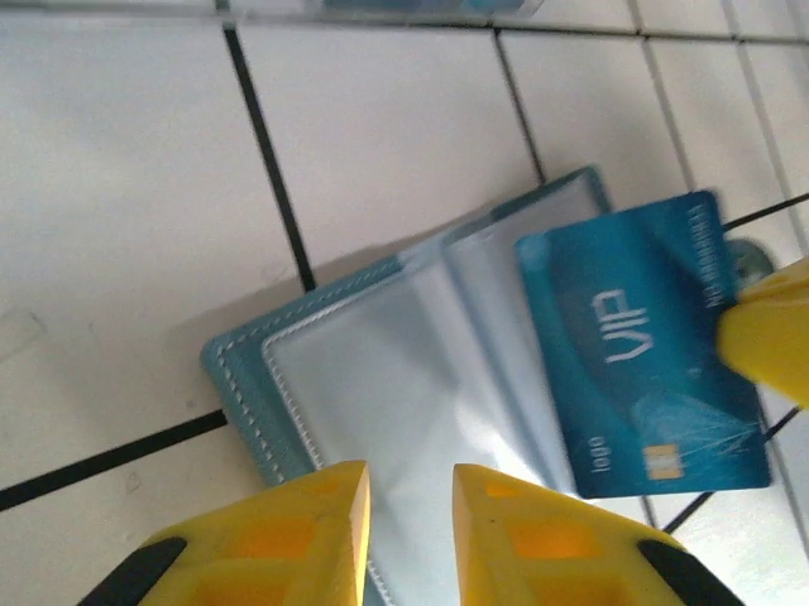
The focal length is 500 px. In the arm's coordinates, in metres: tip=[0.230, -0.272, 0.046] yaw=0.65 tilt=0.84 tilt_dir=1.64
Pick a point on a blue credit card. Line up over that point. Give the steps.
Blue credit card: pixel (630, 289)
Where the gripper would land: (328, 468)
Error right in the picture: about 0.070 m
Error up in the picture: about 0.047 m
Picture right, in the arm's axes = (cos(yaw), sin(yaw)) = (cos(0.65), sin(0.65)) = (0.796, 0.605)
Picture up, in the arm's axes = (-sin(yaw), cos(yaw)) = (-0.605, 0.796)
Move = error right * picture right + error up * picture up = 0.070 * (0.796, 0.605) + 0.047 * (-0.605, 0.796) = (0.027, 0.080) m
New position = tip + move = (0.230, -0.272) + (0.027, 0.080) = (0.257, -0.192) m
Length of the move = sqrt(0.027^2 + 0.080^2) = 0.084 m
Lined up already (within 0.02 m)? 0.084 >= 0.02, so no
